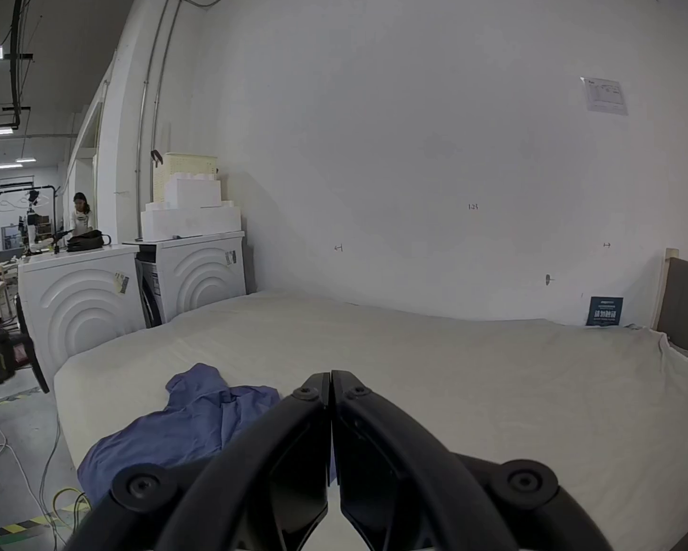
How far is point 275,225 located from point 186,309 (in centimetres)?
68.8

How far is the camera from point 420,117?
1013 millimetres

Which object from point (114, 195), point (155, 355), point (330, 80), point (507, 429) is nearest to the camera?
point (507, 429)

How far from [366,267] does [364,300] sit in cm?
16.3

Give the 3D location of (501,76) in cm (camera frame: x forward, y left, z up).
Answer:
(79.2, -67.8, 82.2)

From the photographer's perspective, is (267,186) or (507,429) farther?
(267,186)

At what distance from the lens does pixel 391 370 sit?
2.283 feet

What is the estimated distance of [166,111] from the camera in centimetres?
157.1

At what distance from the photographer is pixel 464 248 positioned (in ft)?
3.447

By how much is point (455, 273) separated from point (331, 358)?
655mm

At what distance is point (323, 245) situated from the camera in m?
1.386

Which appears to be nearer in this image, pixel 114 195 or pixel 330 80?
pixel 330 80

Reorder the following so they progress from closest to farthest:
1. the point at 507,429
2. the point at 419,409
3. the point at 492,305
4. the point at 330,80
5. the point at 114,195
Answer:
the point at 507,429 < the point at 419,409 < the point at 492,305 < the point at 330,80 < the point at 114,195

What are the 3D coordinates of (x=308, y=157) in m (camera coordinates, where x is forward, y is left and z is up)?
(1.326, 0.186, 0.624)

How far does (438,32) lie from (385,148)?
2.148 ft

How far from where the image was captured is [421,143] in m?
1.042

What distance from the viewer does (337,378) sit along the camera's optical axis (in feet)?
0.336

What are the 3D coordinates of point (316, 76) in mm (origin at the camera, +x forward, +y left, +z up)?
(1193, 146, 1078)

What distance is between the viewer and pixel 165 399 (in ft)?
1.720

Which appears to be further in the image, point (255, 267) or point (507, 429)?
point (255, 267)

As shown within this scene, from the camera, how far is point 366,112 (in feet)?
3.681

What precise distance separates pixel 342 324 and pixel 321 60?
1.368 metres

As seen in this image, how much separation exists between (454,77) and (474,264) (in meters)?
0.820
